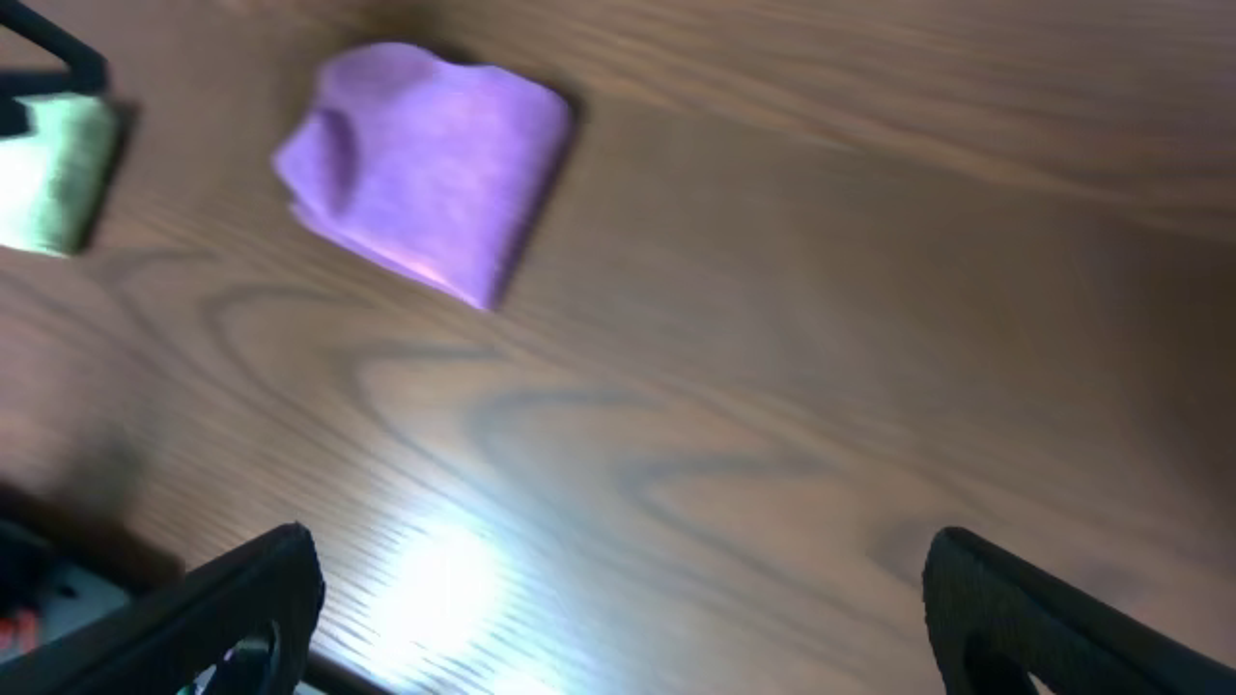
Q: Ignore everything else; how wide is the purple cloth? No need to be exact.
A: 6 in.
